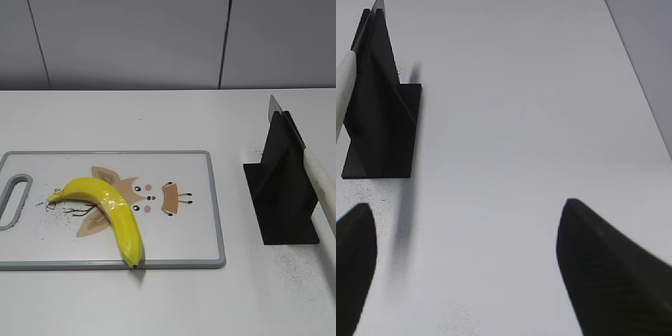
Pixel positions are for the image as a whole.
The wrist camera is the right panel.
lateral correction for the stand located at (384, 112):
left
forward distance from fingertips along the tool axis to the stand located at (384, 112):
284 millimetres
